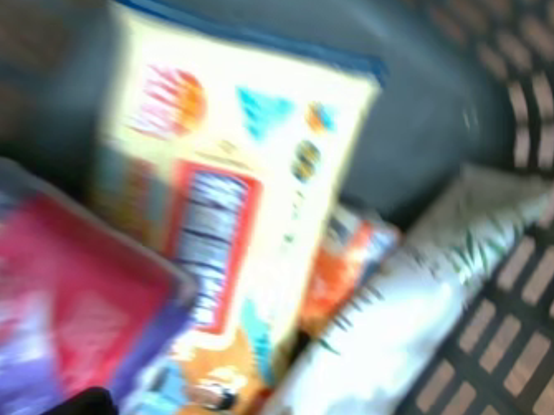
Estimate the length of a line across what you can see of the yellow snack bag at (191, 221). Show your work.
Actual size ≈ 12.0 cm
Edge pixels: (92, 193), (313, 257)
Size in pixels = sqrt((313 - 92)^2 + (257 - 193)^2) = 230 px
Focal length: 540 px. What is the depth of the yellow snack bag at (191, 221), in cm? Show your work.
Distance = focal length * actual size / size in pixels = 540 * 12.0 / 230 = 28.2 cm
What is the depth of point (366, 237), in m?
0.284
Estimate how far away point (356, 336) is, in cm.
26.7
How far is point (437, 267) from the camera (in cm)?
27.1
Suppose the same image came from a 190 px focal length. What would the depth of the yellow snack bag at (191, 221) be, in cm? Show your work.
Distance = focal length * actual size / size in pixels = 190 * 12.0 / 230 = 9.9 cm
